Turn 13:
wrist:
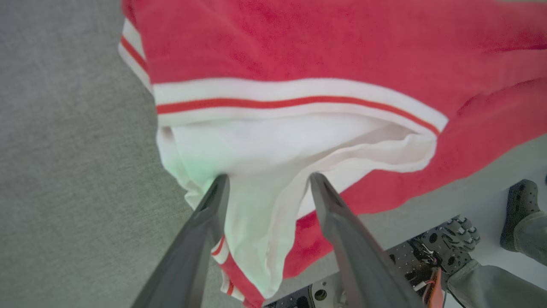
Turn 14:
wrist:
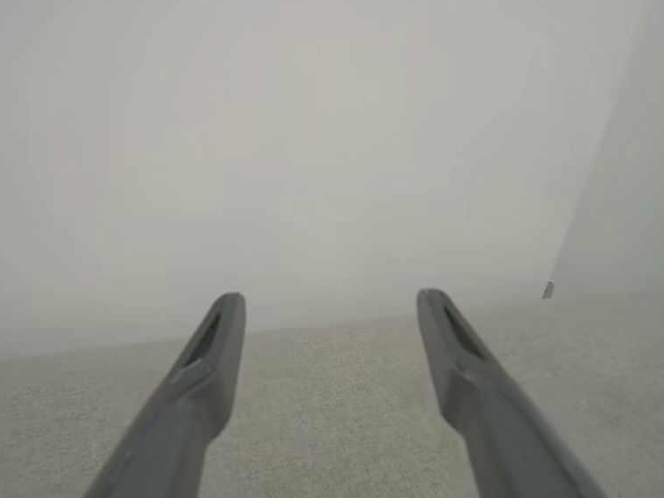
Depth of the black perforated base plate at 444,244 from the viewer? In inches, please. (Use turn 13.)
Approximately 17.0 inches.
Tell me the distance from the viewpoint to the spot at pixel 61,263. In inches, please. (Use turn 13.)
Approximately 4.9 inches.
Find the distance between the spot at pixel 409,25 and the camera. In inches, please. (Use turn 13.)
Approximately 4.9 inches.
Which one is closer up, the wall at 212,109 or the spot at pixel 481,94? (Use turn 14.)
The wall at 212,109.
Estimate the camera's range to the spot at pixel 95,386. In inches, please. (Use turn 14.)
Approximately 11.9 inches.
